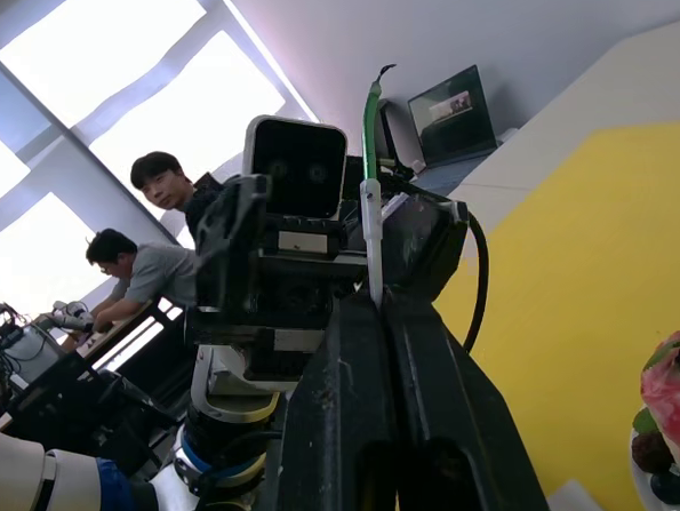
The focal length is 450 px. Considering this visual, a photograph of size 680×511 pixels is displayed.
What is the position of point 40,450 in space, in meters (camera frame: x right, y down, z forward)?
(-0.197, 0.129, 0.288)

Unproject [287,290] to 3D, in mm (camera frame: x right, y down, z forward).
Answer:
(-19, 13, 163)

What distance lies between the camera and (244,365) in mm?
179

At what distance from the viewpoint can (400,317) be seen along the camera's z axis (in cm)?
7.8

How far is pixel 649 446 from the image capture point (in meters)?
0.21

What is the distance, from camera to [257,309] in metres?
0.16

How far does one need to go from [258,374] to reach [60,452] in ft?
0.75

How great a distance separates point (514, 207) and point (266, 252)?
48.4cm

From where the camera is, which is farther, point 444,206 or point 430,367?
point 444,206

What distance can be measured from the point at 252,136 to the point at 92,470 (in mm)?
260

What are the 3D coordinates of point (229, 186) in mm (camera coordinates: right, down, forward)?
(-37, -23, 149)

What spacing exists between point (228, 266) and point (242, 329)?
24 mm

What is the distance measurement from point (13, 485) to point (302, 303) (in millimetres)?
229

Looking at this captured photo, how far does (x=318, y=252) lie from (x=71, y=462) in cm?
25.7

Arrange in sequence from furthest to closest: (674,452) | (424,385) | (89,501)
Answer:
(89,501) > (674,452) > (424,385)

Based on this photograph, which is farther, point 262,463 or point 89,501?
point 262,463

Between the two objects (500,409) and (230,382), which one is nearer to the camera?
(500,409)

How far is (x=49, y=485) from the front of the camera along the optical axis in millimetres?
272

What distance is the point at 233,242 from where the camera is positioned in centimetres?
14.3

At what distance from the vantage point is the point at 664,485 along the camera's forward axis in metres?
0.20

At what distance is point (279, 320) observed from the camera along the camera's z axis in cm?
16.1

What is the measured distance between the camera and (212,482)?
319 mm

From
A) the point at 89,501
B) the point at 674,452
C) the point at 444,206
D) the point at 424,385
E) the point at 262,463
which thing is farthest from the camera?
the point at 262,463
